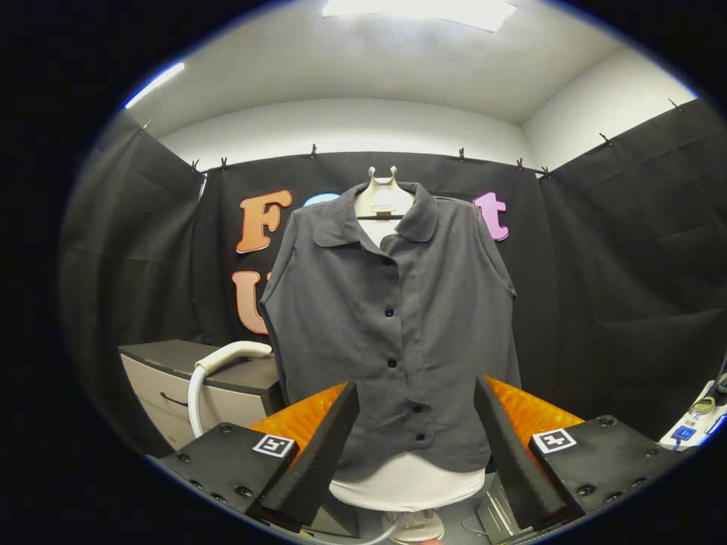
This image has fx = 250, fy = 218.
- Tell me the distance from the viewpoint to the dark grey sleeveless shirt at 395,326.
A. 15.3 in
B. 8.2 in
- A. 15.3 in
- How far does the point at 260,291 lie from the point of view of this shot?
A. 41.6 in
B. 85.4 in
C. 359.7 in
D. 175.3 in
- A. 41.6 in
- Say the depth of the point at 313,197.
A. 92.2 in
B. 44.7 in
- B. 44.7 in
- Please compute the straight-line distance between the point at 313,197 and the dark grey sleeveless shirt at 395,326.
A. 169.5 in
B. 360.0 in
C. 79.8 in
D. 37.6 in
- D. 37.6 in
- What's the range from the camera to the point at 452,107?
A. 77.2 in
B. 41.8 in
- A. 77.2 in
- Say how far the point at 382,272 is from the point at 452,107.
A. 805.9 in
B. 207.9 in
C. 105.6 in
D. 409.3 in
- C. 105.6 in
